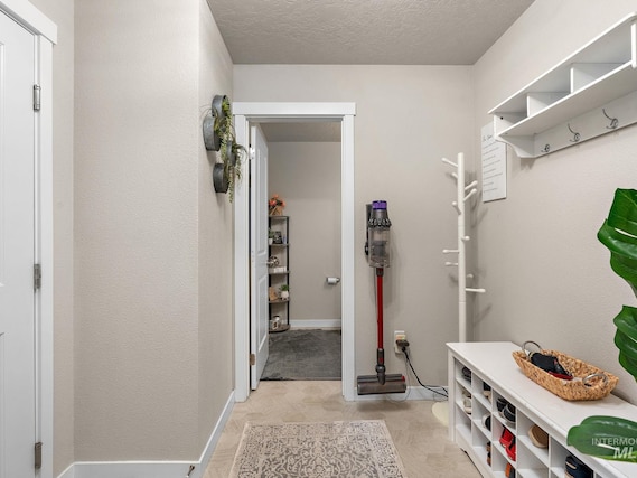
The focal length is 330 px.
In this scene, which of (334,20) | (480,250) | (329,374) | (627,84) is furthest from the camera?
(329,374)

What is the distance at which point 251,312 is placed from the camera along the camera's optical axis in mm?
2490

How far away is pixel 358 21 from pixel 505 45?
3.09ft

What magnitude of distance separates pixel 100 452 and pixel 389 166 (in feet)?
7.93

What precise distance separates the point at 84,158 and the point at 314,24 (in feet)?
4.89

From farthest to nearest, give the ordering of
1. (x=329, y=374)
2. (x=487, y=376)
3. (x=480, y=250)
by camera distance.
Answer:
(x=329, y=374) > (x=480, y=250) > (x=487, y=376)

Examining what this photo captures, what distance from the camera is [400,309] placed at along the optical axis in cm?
246

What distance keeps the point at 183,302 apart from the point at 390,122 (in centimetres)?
189

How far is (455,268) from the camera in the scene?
8.09 ft

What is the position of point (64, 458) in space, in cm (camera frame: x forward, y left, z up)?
(151, 119, -103)

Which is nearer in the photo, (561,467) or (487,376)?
(561,467)

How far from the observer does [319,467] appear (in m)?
1.70

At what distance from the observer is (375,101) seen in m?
2.45

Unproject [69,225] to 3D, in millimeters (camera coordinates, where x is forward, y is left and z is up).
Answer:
(1557, 1199, 65)

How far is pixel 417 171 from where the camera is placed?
2.46 meters

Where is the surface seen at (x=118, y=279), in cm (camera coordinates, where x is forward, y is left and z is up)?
(159, 98, -20)

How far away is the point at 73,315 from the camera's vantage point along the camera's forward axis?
1.57 metres

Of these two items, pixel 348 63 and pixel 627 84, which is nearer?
pixel 627 84

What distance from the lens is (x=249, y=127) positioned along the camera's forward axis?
98.6 inches

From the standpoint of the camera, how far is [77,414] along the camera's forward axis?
1578 millimetres

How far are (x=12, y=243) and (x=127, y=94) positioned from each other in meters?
0.84

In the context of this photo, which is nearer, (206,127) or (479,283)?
(206,127)

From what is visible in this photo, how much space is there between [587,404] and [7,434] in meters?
2.20
